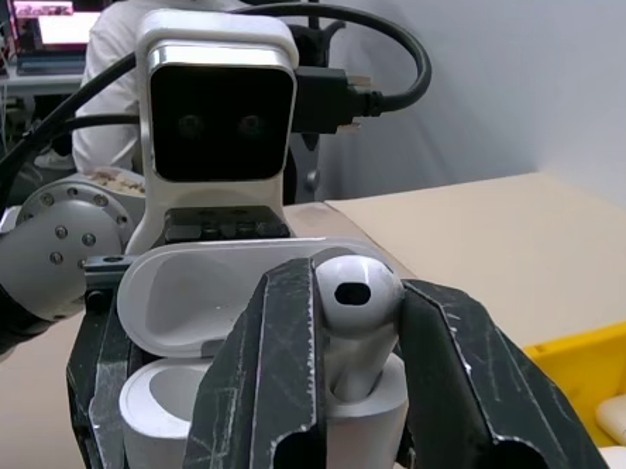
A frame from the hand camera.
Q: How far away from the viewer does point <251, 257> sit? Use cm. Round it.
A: Roughly 13cm.
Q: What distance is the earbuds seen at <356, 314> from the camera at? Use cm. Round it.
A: The camera is 9cm from the earbuds seen at <356, 314>.
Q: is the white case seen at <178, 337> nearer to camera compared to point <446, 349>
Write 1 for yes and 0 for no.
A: 0
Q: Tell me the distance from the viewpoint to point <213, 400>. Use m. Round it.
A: About 0.06m from the camera.
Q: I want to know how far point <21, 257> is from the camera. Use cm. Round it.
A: Somewhere near 23cm.
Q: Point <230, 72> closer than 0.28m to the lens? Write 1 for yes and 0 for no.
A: 1
